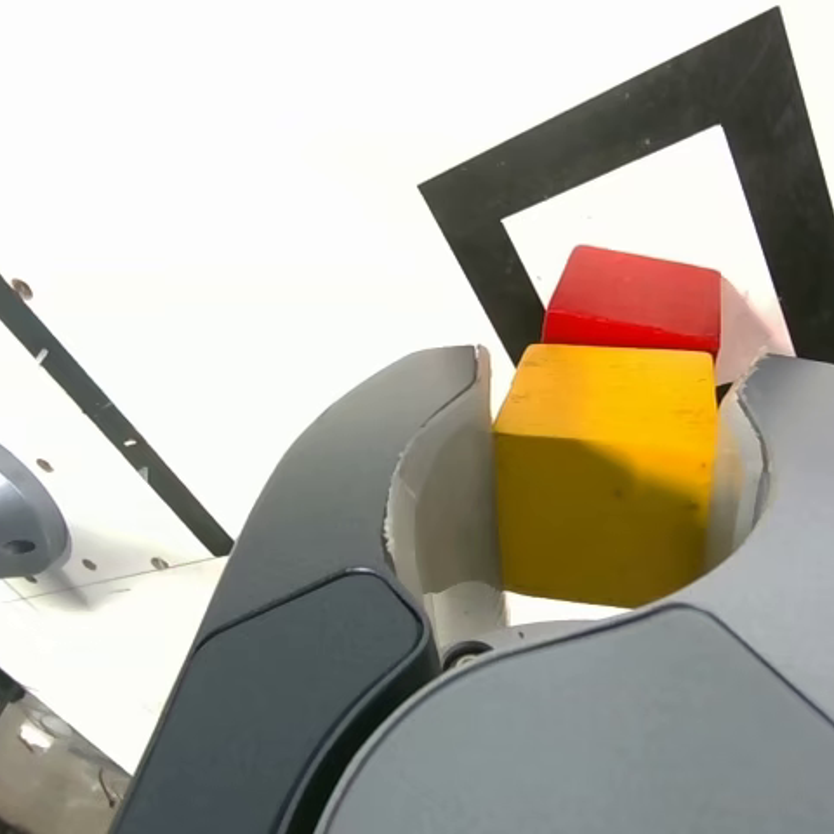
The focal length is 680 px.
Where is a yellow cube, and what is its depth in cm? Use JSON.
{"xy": [605, 430], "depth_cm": 11.5}
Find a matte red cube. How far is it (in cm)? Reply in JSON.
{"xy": [615, 299], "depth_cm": 16.1}
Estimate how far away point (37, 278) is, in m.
0.248
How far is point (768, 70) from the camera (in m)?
0.151
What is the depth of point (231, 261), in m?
0.221
